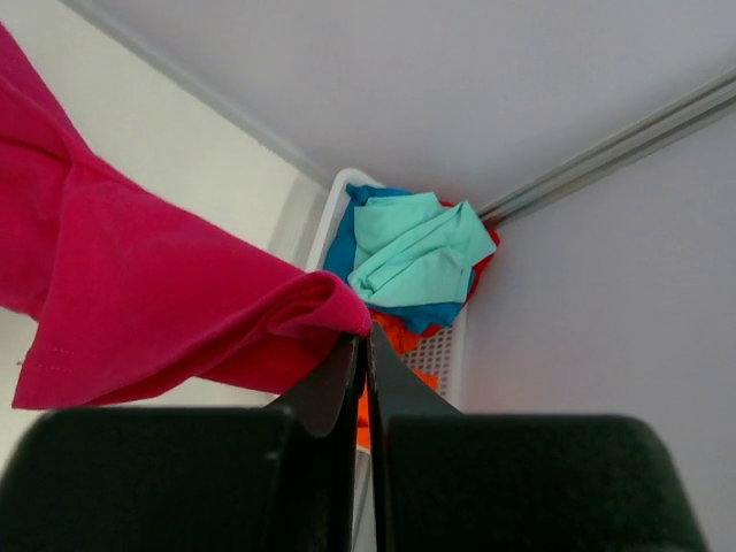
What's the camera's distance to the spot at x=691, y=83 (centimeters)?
Close to 50.3 cm.
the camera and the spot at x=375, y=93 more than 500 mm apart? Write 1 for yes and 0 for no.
1
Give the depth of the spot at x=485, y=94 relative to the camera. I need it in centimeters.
The camera is 56.9 cm from the spot at x=485, y=94.
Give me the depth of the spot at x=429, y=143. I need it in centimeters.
The spot at x=429, y=143 sits about 65.0 cm away.
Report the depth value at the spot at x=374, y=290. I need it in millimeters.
Maybe 592 mm.
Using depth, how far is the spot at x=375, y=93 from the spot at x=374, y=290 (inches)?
10.4 in or so.
